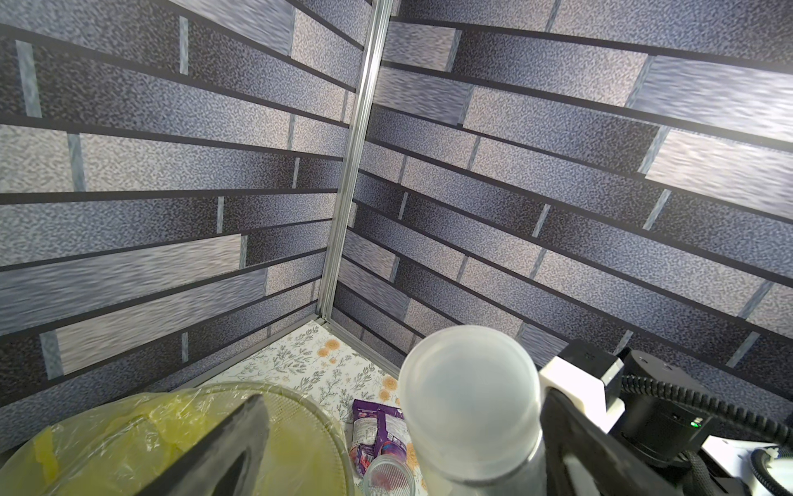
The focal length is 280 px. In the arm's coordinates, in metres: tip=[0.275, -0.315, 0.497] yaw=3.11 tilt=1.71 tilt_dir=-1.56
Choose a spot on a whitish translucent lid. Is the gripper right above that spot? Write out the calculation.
Whitish translucent lid: pixel (469, 381)
Spot straight below the gripper: (396, 419)
Error right in the image: about 0.024 m
Error up in the image: about 0.009 m
Image right, in the arm's axes = (cos(yaw), sin(yaw)) = (cos(3.11), sin(3.11)) = (-1.000, 0.032)
Image up, in the arm's axes = (-sin(yaw), cos(yaw)) = (-0.032, -1.000)
Move = error right * image right + error up * image up = 0.024 * (-1.000, 0.032) + 0.009 * (-0.032, -1.000) = (-0.024, -0.008) m
Goal = tip + move = (0.275, -0.315) + (-0.024, -0.008) = (0.251, -0.323) m
Length of the move = sqrt((-0.024)^2 + (-0.008)^2) = 0.025 m
Lined up (within 0.02 m)? 0.025 >= 0.02, so no
